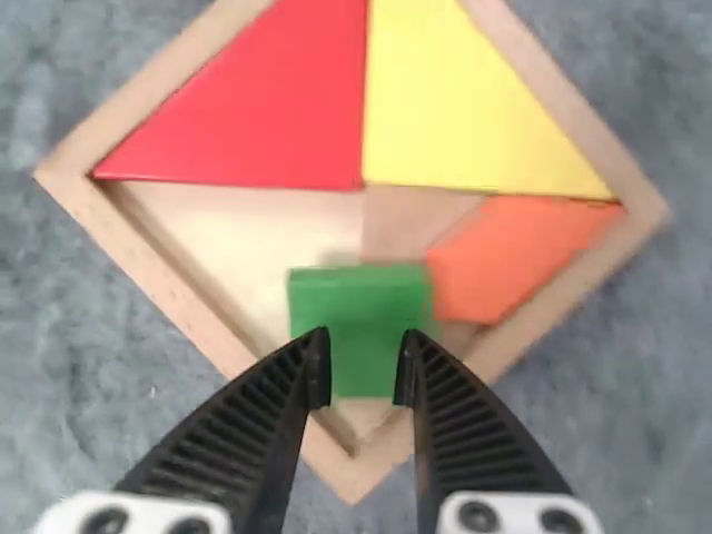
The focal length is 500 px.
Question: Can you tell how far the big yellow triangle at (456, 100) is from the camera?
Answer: Its depth is about 14.5 cm.

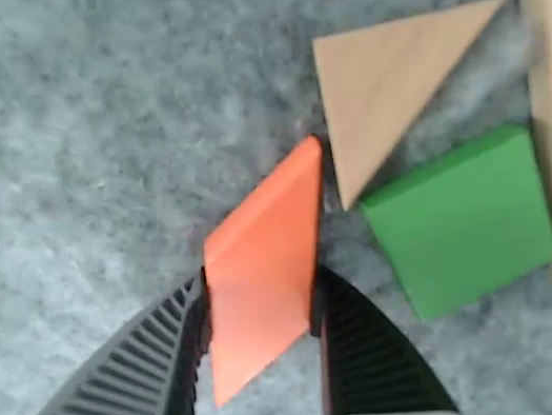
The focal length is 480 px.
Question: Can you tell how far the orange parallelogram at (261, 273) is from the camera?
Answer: Its depth is about 10.7 cm.

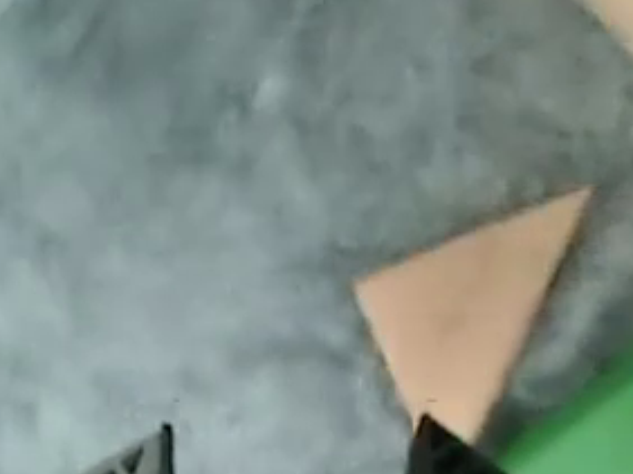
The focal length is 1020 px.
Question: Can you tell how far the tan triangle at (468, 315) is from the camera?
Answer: Its depth is about 15.5 cm.

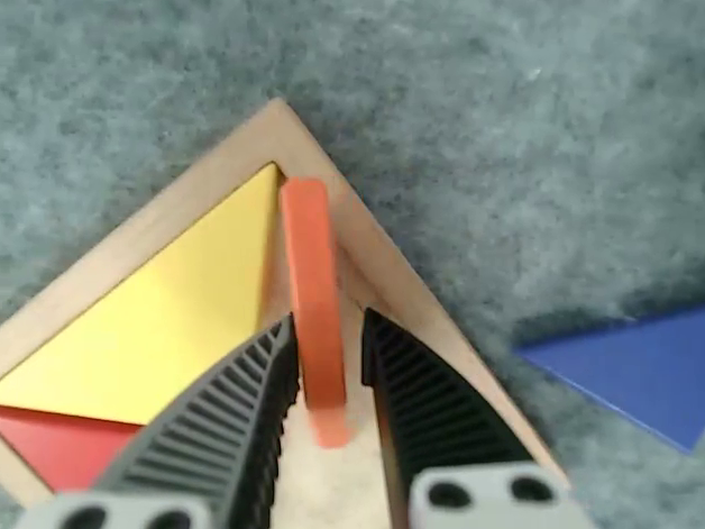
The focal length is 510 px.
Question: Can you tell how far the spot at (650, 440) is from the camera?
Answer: Its depth is about 12.9 cm.

